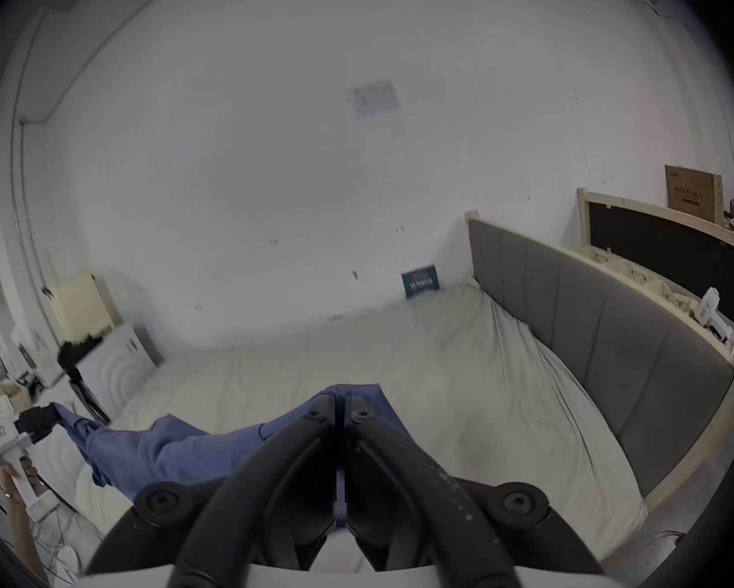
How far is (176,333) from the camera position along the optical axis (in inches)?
53.72

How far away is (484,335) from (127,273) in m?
2.097

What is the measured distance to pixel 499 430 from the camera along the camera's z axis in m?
0.474

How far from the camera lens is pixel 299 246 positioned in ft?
3.893

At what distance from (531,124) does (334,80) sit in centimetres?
104.4

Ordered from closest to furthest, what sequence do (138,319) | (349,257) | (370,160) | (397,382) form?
1. (397,382)
2. (370,160)
3. (349,257)
4. (138,319)

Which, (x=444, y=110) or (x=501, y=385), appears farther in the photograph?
(x=444, y=110)

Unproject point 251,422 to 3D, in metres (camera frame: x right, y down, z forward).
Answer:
(-0.372, 0.427, 0.695)

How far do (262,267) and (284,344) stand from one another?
415 mm

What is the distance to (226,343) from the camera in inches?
54.71

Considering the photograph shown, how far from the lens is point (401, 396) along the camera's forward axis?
2.194 feet

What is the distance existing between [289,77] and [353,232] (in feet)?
2.782

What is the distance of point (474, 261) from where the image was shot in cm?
110.2

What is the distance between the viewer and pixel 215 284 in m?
1.244

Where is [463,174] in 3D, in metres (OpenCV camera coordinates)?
(0.477, -0.570, 1.076)

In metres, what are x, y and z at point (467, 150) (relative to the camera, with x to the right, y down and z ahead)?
(0.500, -0.684, 1.031)

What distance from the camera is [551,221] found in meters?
1.162

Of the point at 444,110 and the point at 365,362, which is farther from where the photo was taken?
the point at 444,110

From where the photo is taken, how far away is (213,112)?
0.884 metres

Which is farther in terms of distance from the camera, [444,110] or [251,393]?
[444,110]

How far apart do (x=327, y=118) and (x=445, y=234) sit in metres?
0.795

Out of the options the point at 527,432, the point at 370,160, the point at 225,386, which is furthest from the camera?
the point at 370,160

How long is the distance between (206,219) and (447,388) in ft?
4.365
